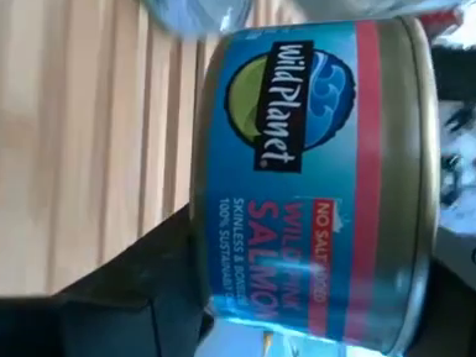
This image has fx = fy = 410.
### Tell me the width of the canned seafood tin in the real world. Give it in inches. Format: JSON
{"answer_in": 1.7}

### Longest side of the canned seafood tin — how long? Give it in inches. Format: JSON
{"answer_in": 2.5}

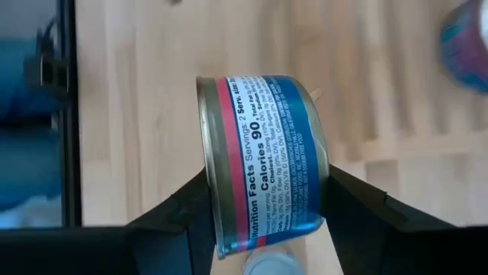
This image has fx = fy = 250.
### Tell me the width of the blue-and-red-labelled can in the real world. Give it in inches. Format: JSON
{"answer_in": 1.7}

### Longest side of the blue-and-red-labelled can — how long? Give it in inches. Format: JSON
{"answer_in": 2.6}

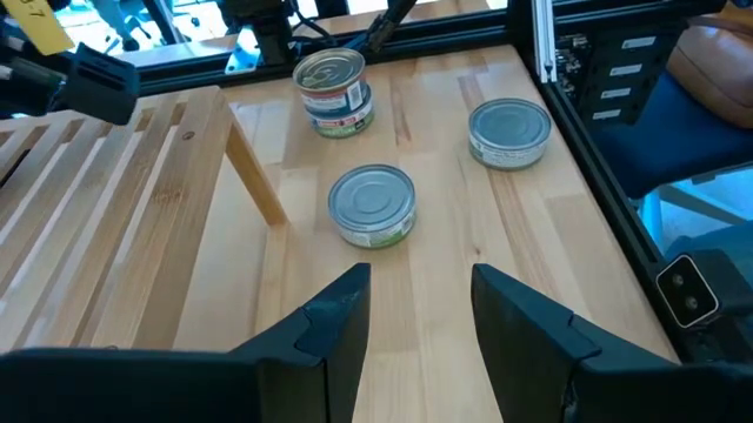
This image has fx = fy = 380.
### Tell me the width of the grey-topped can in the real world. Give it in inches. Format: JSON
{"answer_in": 3.3}

